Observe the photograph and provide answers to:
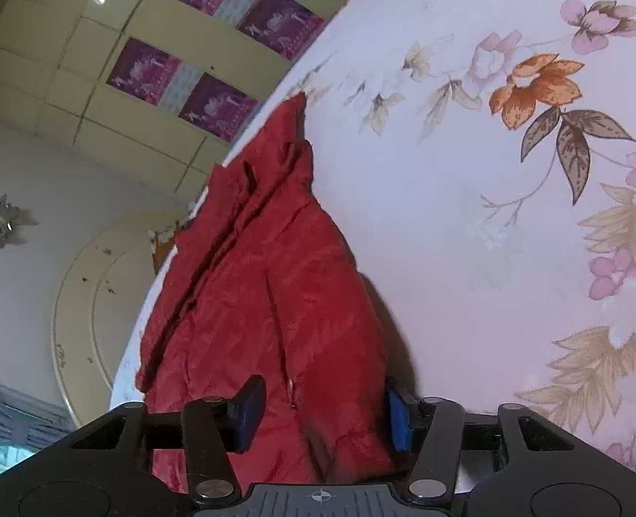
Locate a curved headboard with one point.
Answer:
(89, 301)

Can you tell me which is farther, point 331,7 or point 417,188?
point 331,7

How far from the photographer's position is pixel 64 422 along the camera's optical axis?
113.2cm

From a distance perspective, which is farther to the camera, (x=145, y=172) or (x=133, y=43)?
(x=145, y=172)

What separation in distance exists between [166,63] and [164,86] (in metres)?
0.172

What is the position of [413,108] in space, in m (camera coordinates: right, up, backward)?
(0.072, 0.116, -0.257)

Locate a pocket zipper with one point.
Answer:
(280, 335)

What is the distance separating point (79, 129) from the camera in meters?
2.194

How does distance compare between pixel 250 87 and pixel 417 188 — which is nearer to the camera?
pixel 417 188

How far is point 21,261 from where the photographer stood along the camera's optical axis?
1486 millimetres

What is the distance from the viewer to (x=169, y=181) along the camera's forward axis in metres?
2.672

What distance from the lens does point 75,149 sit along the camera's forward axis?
2.283 metres

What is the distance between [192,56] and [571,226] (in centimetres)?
260.1

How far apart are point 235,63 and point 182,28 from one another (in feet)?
1.527

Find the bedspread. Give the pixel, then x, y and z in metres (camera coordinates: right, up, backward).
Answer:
[516, 204], at (0.097, 0.029, -0.160)

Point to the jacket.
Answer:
[263, 291]

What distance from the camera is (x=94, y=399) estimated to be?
4.199 ft

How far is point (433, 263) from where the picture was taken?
19.0 cm

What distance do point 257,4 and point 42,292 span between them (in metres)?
2.143

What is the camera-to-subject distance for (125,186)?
2.409m

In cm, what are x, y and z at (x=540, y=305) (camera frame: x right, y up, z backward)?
(9.3, -1.7, -13.2)
